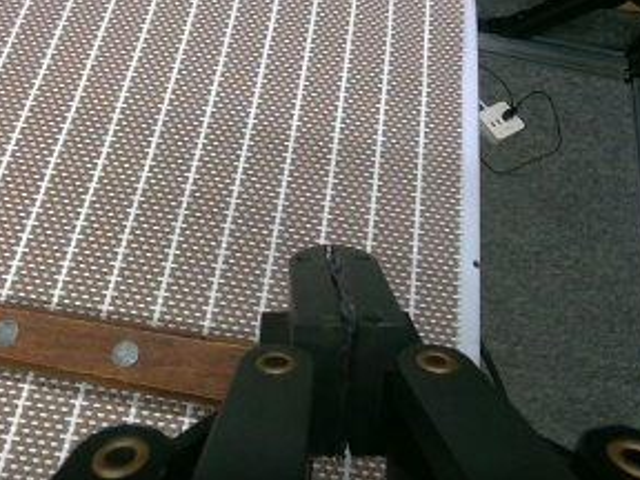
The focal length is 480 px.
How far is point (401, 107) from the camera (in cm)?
15.0
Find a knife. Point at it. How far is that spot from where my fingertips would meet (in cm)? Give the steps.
Where the fingertips would meet: pixel (326, 285), depth ≈ 11.2 cm
Knife: pixel (172, 363), depth ≈ 10.3 cm
Forward = object depth - fingertip depth = 10.3 - 11.2 = -0.9 cm
Right of the fingertips ≈ -3.4 cm
Down from the fingertips ≈ 1.6 cm
Distance = sqrt(forward^2 + right^2 + down^2) = sqrt((-0.9)^2 + (-3.4)^2 + 1.6^2) = 3.9 cm
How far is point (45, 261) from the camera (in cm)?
12.3
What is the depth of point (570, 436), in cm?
74.5
